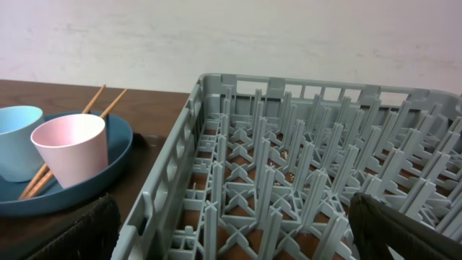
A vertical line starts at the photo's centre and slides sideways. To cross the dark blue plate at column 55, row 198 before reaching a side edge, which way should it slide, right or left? left
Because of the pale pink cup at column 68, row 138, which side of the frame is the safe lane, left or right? right
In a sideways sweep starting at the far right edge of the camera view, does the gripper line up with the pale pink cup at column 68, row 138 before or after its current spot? after
